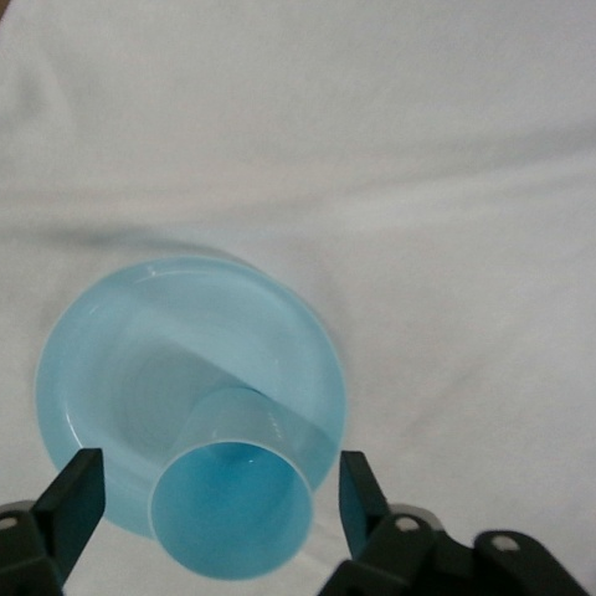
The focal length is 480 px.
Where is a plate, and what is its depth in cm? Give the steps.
Position in the image: (117, 361)
Edges: (40, 429), (332, 346)
Apparent size = sqrt((332 - 40)^2 + (429 - 346)^2) = 304 px
Actual size: about 18.8 cm
Distance from the camera = focal length * actual size / apparent size = 480 * 18.8 / 304 = 29.7 cm
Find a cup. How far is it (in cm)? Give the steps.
Position in the image: (231, 514)
Edges: (199, 573), (281, 408)
Apparent size = sqrt((281 - 199)^2 + (573 - 408)^2) = 184 px
Actual size: about 10.0 cm
Distance from the camera = focal length * actual size / apparent size = 480 * 10.0 / 184 = 26.1 cm
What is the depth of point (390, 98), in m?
0.254
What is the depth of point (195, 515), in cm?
24.6
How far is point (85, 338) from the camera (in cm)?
28.4
